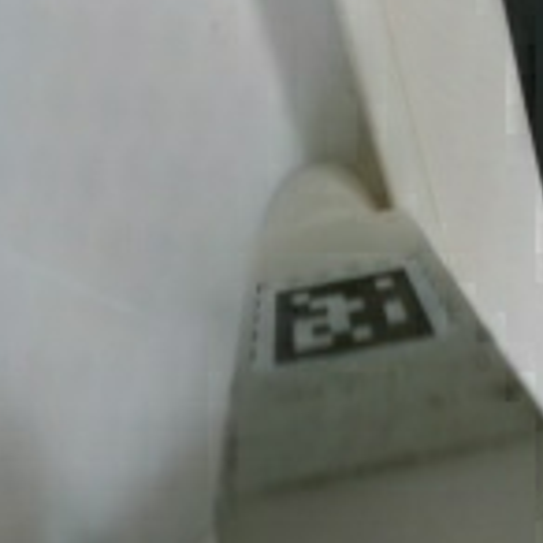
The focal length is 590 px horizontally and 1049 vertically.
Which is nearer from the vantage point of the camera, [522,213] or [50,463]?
[522,213]

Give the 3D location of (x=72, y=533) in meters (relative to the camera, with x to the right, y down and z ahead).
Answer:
(-0.050, 0.037, 0.153)

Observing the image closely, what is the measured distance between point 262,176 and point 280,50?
0.017 m

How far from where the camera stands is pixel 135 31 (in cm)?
13.4

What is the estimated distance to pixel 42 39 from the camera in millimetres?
134

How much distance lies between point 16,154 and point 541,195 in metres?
0.113

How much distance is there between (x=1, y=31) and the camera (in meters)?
0.134

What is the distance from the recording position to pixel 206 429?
0.149 meters

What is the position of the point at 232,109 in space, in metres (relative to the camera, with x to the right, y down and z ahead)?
(-0.009, -0.021, 0.136)

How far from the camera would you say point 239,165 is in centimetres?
13.8

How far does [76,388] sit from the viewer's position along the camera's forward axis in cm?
14.7

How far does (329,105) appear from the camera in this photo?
136 mm

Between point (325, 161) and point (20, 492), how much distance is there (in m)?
0.088

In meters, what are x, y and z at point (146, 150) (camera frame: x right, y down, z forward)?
(-0.028, -0.015, 0.138)

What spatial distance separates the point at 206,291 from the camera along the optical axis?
0.470 feet

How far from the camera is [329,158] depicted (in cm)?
13.8

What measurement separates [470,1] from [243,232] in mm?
59

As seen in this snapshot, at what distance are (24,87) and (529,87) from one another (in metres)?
0.116

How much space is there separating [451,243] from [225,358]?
5.8 cm

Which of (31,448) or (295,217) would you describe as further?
(31,448)
